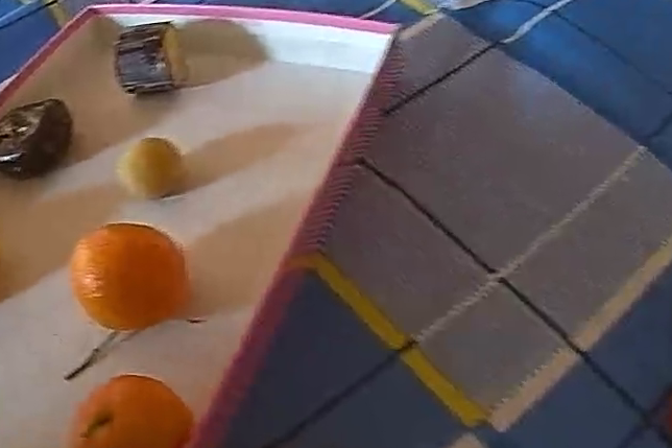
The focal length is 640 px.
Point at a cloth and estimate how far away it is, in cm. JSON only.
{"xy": [607, 138], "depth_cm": 26.1}
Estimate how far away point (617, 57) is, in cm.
29.0
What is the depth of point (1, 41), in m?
0.362
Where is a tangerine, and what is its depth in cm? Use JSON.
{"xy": [126, 416], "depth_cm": 17.5}
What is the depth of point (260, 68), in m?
0.313
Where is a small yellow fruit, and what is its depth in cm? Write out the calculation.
Pixel: (156, 171)
Opposite edges: (117, 167), (185, 167)
Apparent span = 185 − 117 = 68 px
Physical span ≈ 2.9 cm
Distance = focal length × physical span ÷ apparent span = 640 × 2.9 ÷ 68 = 27.3 cm
